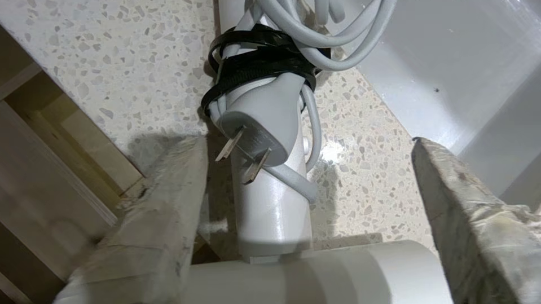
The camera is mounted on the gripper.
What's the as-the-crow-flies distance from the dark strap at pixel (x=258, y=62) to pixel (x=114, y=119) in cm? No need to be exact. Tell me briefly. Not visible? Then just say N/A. Around 8 cm.
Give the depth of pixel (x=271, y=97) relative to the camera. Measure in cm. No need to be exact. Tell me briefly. Somewhere near 16 cm.
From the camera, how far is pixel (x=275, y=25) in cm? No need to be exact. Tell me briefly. 17 cm from the camera.
